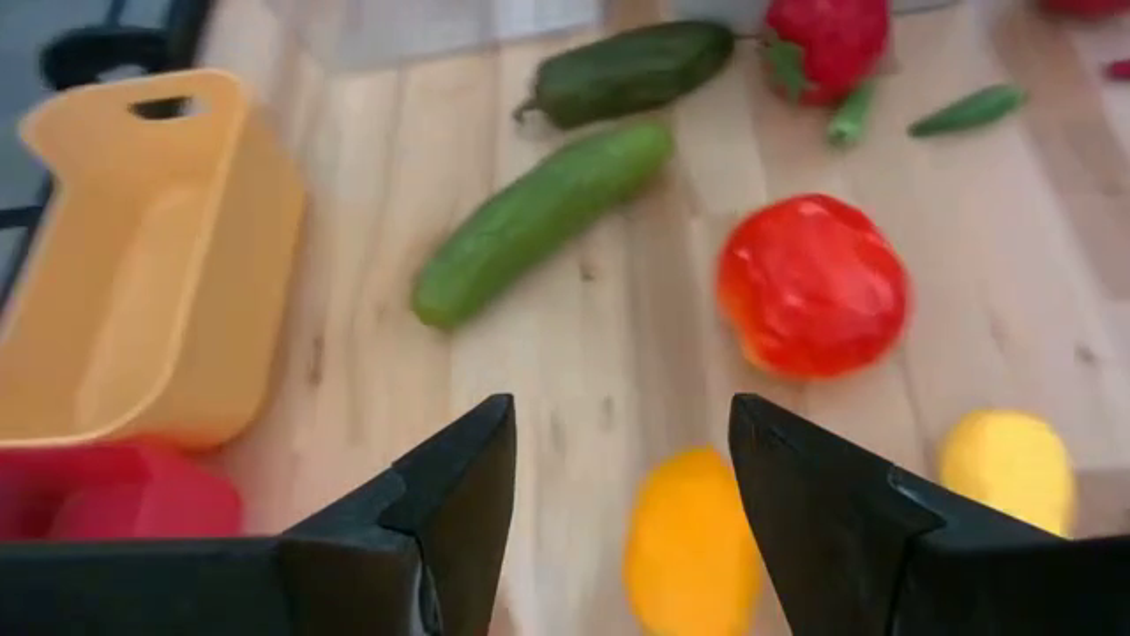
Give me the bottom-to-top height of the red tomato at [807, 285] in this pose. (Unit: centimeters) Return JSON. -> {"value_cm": 6.0}
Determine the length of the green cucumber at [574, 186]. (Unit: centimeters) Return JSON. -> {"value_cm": 16.1}
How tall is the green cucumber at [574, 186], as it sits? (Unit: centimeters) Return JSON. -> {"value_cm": 4.0}
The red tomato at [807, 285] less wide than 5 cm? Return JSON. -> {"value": false}
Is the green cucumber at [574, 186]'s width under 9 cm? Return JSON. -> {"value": true}
